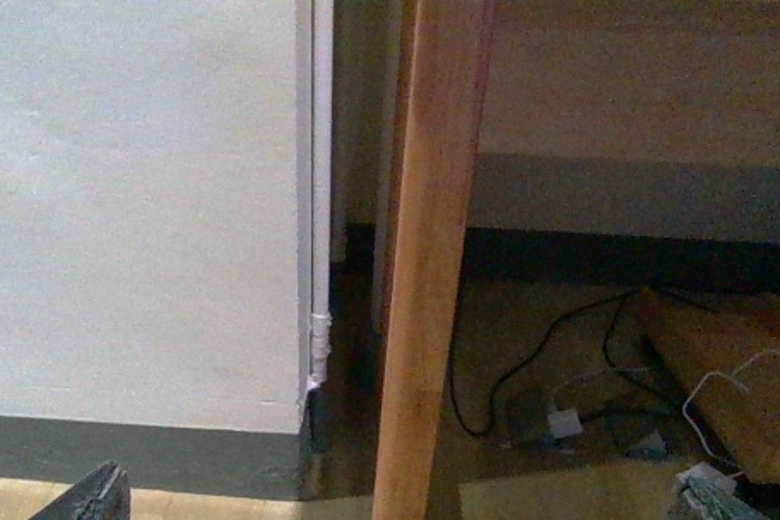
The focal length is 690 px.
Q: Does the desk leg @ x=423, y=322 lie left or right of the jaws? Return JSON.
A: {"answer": "right"}
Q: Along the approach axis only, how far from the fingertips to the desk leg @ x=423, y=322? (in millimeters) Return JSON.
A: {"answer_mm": 301}
